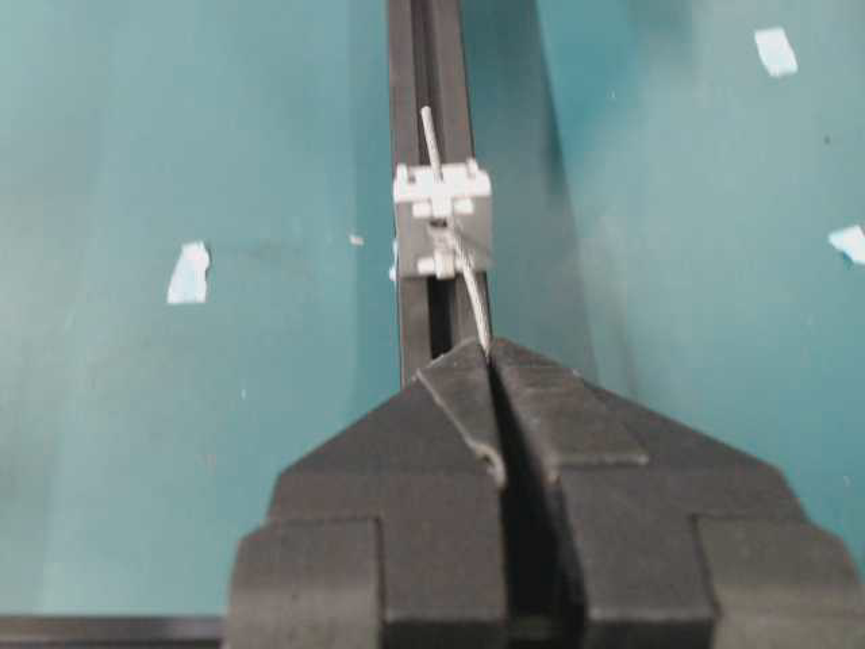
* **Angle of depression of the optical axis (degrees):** 59 degrees
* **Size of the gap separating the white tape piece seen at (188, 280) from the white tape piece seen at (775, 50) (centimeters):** 17.6 cm
